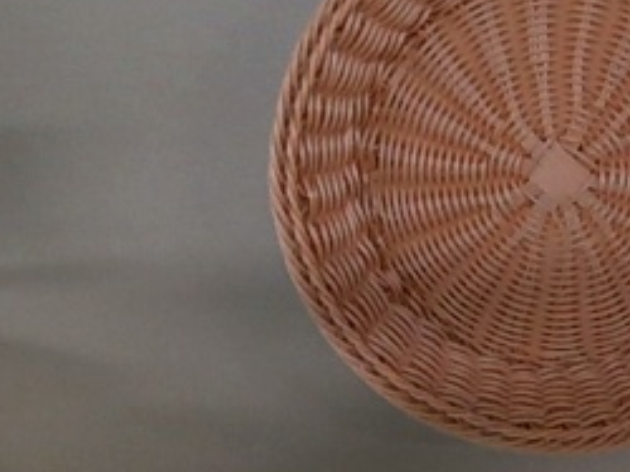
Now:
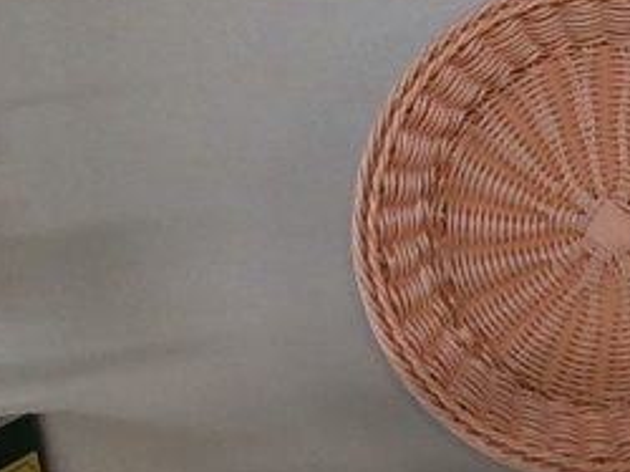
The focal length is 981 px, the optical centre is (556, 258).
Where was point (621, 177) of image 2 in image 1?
[572, 120]
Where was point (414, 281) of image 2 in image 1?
[338, 217]
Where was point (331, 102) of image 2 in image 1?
[259, 11]
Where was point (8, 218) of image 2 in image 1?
out of view
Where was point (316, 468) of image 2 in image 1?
[226, 408]
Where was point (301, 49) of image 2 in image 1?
out of view
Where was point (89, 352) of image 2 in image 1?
out of view
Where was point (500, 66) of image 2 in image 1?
out of view
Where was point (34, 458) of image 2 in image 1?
out of view
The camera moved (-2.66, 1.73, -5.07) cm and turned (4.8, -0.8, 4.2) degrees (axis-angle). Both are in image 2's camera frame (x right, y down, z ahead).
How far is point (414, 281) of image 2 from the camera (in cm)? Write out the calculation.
Same point in image 1: (338, 217)
Lens distortion: small
Without the rotation = (338, 217) rotated by (-4.8, 0.8, -4.2) degrees = (353, 315)
Shift in x = 353 - 414 = -61 px
Pixels from centre = 353 - 556 = -203 px
Depth = (focal length * move right - pixels from centre * move ahead) / shift = (981 * (-2.66) - (-203) * (-5.07)) / (-61) = (-2609.46 - 1029.21) / (-61) = -3638.67 / (-61) = 59.7 cm
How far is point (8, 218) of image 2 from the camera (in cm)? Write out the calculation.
Same point in image 1: out of view, so can't triangulate
Depth by eye: about 61.2 cm
